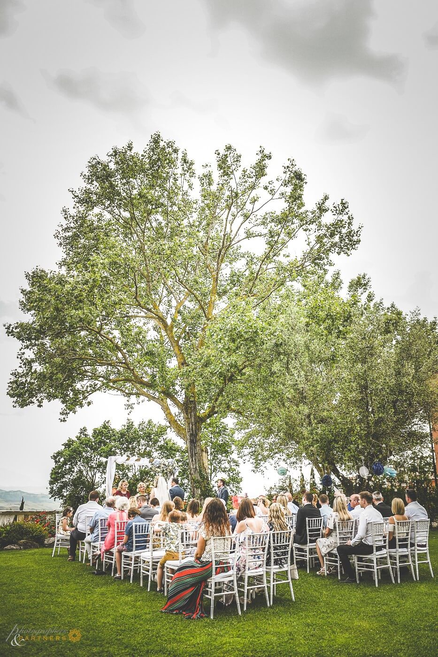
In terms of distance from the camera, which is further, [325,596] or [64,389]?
[64,389]

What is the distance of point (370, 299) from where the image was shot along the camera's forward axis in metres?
21.9

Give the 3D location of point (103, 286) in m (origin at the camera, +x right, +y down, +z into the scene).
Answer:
(-3.99, -1.44, 14.40)

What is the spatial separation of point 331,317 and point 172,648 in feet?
46.9

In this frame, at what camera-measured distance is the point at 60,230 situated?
59.5 feet

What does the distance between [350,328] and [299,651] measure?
42.5 ft

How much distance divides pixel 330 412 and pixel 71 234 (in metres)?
12.8

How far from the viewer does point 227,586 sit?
6520 millimetres

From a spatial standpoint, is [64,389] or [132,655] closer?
[132,655]

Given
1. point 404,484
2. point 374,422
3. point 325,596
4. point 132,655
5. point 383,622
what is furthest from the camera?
point 404,484

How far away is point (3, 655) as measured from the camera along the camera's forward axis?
13.8 feet

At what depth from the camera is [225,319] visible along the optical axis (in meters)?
14.0

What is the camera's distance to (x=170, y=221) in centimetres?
1695

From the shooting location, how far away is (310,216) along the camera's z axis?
1661 centimetres

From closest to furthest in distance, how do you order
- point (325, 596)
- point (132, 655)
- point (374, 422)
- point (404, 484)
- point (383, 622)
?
point (132, 655)
point (383, 622)
point (325, 596)
point (374, 422)
point (404, 484)

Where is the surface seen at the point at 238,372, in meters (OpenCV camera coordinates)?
(0.69, 1.54, 14.72)

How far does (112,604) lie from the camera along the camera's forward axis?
632cm

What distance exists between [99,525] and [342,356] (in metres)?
10.3

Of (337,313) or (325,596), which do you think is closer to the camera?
(325,596)

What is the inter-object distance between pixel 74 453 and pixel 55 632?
22.3 meters

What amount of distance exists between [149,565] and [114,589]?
830 mm

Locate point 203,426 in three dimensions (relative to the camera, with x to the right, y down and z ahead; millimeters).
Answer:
(-780, 5108, 21750)

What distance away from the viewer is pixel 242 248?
752 inches
